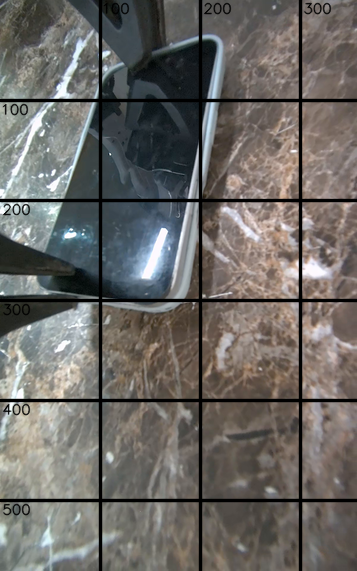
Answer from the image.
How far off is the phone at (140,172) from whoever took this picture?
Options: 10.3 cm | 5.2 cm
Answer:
10.3 cm
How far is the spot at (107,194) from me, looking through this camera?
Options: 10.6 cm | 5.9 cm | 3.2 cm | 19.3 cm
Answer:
10.6 cm
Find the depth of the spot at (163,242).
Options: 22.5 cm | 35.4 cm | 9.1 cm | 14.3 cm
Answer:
9.1 cm
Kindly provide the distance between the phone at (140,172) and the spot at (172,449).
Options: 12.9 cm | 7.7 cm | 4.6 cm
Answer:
12.9 cm
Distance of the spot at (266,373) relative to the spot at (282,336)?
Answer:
1.6 cm.
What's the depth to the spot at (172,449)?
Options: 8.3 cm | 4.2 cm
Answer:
8.3 cm
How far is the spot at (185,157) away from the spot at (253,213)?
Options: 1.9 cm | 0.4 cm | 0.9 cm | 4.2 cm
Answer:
4.2 cm
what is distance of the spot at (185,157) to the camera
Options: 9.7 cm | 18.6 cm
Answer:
9.7 cm
